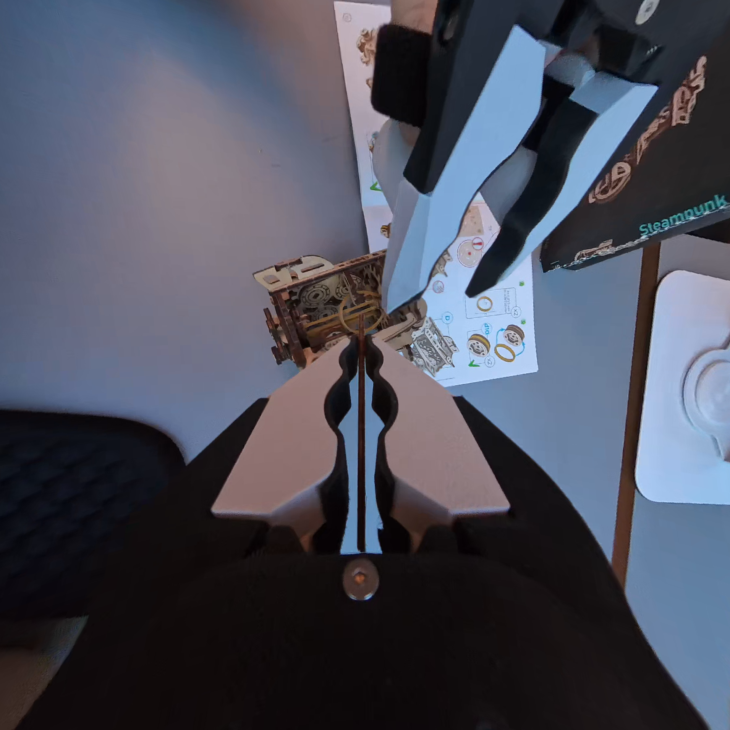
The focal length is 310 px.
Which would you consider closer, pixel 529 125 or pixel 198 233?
pixel 529 125

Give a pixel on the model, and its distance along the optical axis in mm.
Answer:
(316,311), 184 mm

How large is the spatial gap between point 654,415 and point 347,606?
0.376 m

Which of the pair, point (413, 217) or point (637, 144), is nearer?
point (413, 217)

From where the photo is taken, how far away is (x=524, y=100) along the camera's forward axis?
8.8 centimetres

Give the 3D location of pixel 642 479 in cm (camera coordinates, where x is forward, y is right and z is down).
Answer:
(29.6, 26.7, 11.0)

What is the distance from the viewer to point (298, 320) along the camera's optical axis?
0.177 metres

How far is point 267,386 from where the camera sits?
0.758 ft

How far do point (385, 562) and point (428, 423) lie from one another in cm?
4.0

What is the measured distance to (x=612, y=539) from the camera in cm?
29.6

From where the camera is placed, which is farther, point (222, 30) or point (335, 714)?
point (222, 30)

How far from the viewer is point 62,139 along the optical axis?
20.1 centimetres

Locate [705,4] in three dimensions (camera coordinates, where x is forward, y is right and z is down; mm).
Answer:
(85, 94, -100)

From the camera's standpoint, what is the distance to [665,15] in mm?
83

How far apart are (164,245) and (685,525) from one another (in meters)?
0.535

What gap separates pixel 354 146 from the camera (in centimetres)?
24.0

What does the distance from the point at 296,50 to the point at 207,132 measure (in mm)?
93

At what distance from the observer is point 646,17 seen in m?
0.081

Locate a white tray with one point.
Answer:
(694,387)
